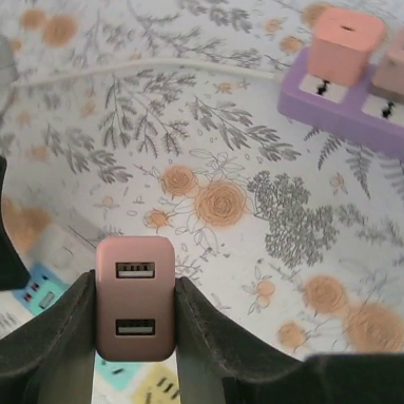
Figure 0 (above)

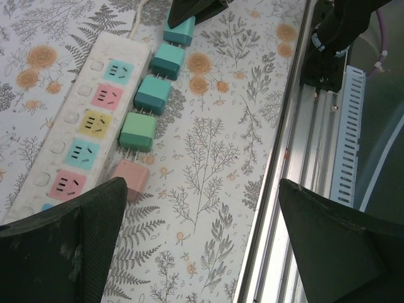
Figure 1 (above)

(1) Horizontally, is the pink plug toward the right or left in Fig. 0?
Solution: Right
